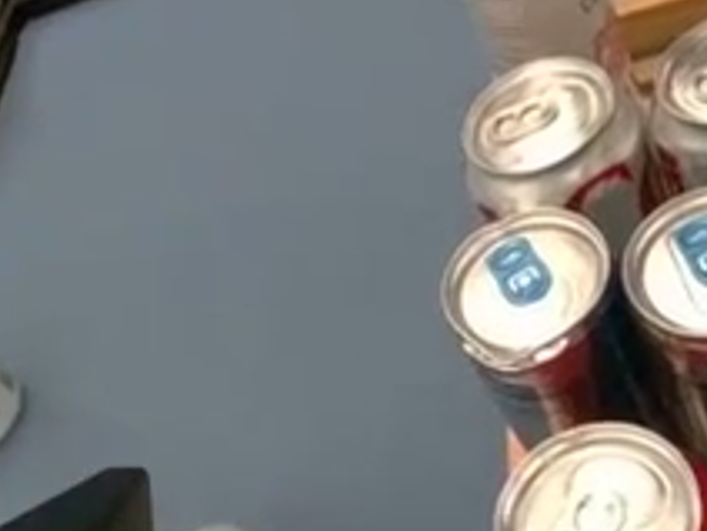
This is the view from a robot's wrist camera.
The spot at (115,359) is it farther from camera than the spot at (555,422)?
yes
The spot at (618,98) is it farther from camera than the spot at (411,188)?
no
The spot at (301,75) is it farther from camera than the spot at (445,205)?
yes
Less than 0.5 meters from the camera: is that where the spot at (281,125) is?
no
